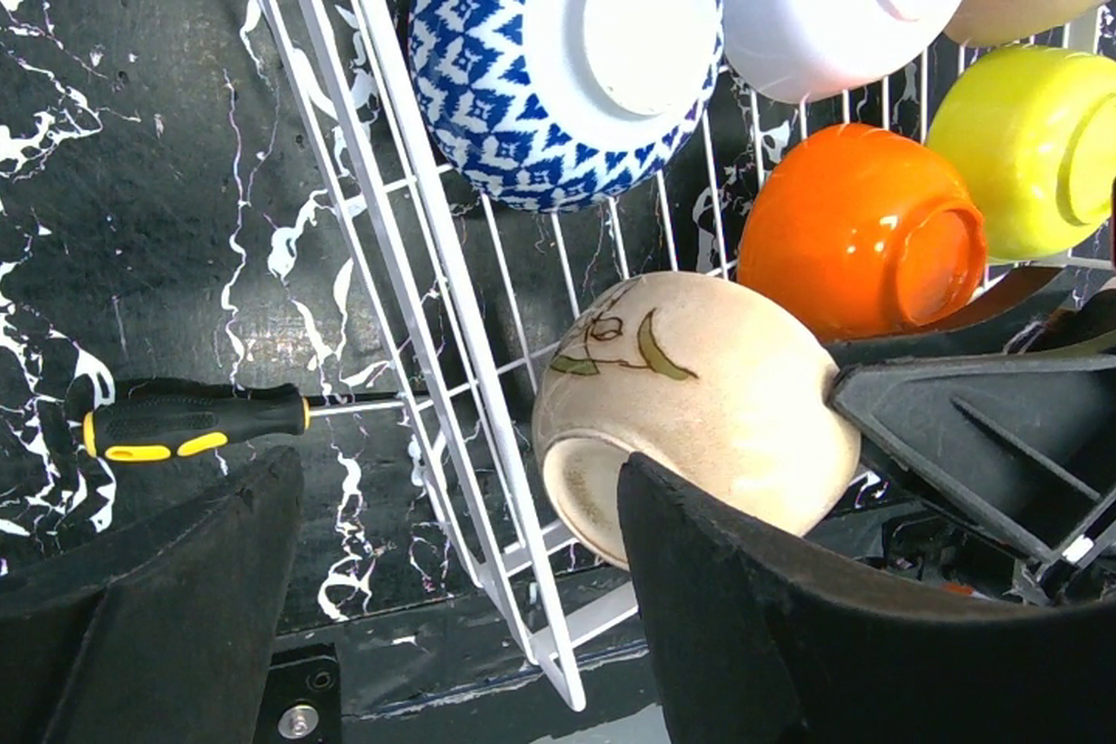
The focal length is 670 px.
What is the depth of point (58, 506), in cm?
27.0
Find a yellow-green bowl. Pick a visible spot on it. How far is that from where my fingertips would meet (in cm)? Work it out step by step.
Where the fingertips would meet: pixel (457, 458), depth: about 14.9 cm
Yellow-green bowl: pixel (1033, 148), depth: about 30.1 cm
Ahead = object depth - fingertip depth = 30.1 - 14.9 = 15.2 cm
Right of the fingertips: about 25.9 cm
Down from the fingertips: about -12.3 cm
Distance = sqrt(ahead^2 + right^2 + down^2) = sqrt(15.2^2 + 25.9^2 + (-12.3)^2) = 32.5 cm
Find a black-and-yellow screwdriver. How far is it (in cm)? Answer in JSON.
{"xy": [188, 422], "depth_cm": 25.9}
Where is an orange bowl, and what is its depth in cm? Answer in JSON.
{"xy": [862, 233], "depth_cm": 27.1}
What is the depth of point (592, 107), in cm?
20.6
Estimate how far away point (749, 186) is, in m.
0.35
